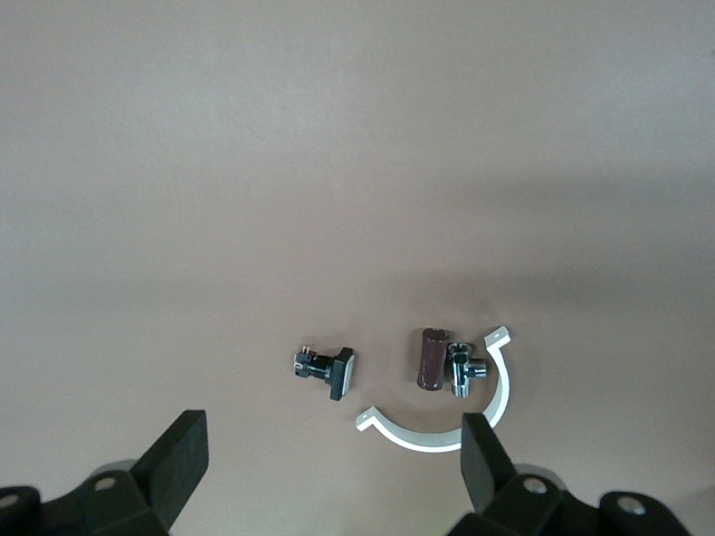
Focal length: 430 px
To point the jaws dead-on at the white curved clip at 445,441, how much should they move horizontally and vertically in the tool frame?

4.2 in right; 6.3 in down.

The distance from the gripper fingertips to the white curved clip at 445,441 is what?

14.6 in.

